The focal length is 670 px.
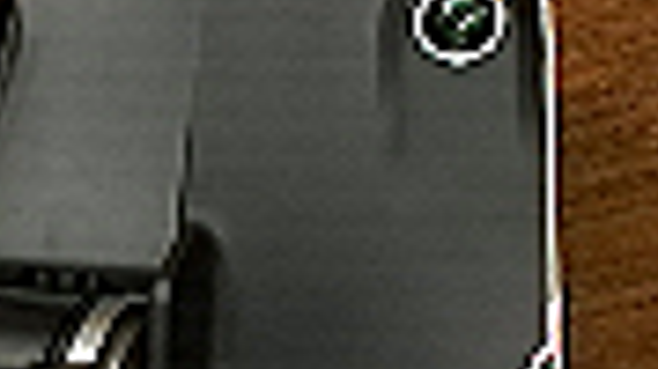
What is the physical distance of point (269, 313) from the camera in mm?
408

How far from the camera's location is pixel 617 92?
63.1cm

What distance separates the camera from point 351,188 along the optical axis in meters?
0.414

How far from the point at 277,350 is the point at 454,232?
128 millimetres

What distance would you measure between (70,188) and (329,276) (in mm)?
208

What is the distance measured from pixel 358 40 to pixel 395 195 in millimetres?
102

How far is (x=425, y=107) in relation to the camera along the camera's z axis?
41.6 cm

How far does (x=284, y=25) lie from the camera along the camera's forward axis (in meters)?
0.436

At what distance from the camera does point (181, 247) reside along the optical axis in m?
0.407

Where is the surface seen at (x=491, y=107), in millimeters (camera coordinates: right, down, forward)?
(96, -47, 411)

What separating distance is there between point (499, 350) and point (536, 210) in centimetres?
8.4

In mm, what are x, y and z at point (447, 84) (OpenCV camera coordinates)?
(71, -61, 416)

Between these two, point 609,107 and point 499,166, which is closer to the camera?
point 499,166

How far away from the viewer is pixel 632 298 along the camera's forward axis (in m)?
0.625

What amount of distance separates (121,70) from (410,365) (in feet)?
0.937

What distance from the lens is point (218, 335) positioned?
0.408 meters

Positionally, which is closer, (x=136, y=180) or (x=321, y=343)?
(x=321, y=343)

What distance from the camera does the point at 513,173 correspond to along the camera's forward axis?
0.405 metres

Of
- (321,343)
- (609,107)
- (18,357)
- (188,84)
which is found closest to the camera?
(18,357)

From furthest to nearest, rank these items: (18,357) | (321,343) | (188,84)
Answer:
(188,84) > (321,343) > (18,357)

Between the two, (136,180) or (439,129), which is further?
(136,180)

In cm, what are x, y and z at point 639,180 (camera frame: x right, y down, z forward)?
(27.5, -0.4, 63.0)

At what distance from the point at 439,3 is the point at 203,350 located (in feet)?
0.851
